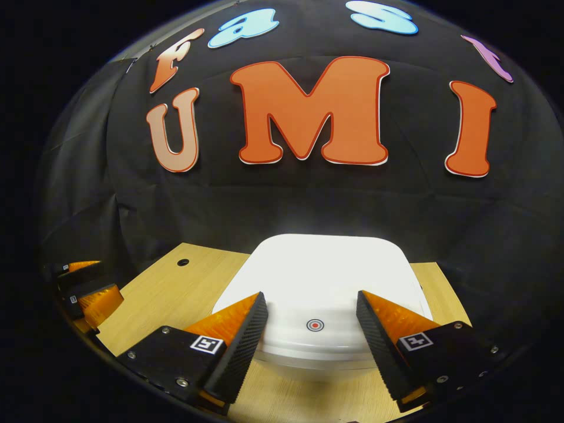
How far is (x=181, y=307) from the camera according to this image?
1.378 feet

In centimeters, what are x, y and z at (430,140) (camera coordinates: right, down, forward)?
(29.9, -17.5, 27.1)

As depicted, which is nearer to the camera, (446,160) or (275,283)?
(275,283)

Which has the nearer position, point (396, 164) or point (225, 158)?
point (396, 164)

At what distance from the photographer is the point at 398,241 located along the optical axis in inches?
17.35

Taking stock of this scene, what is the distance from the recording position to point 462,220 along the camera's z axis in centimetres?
32.8

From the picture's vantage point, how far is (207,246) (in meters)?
0.741

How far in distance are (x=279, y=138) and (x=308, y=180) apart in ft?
0.411

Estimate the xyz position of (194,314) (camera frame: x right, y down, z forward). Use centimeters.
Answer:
(-25.2, 30.9, 39.8)

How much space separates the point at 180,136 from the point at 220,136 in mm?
159

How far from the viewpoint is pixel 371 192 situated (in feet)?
1.274

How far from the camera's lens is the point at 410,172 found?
0.330m

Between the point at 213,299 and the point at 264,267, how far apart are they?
365 millimetres

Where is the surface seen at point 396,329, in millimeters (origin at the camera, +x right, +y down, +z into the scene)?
(61, 76, 71)

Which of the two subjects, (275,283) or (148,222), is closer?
(275,283)

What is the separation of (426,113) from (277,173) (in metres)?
0.373

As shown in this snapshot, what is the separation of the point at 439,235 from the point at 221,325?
1.811ft

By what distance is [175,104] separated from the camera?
0.397m

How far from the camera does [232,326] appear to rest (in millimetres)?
93

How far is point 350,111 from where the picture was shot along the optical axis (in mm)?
296

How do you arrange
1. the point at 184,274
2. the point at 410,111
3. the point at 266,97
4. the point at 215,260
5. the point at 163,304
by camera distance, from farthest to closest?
the point at 215,260 > the point at 184,274 > the point at 163,304 > the point at 266,97 > the point at 410,111

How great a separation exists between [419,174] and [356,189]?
153 mm

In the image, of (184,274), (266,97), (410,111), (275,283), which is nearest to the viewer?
(275,283)
